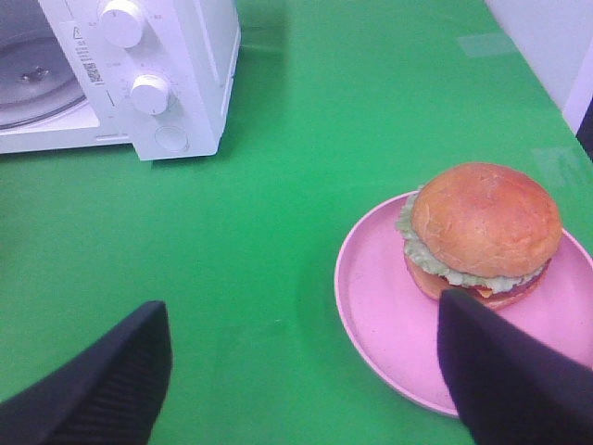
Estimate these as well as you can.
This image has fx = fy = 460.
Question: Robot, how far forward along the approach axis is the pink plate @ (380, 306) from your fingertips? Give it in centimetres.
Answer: Around 23.8 centimetres forward.

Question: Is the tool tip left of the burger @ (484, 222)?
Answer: Yes

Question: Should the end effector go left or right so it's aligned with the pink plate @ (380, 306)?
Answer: Going by the photo, right.

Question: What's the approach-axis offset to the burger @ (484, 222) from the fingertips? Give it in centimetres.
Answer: Around 20.2 centimetres forward.

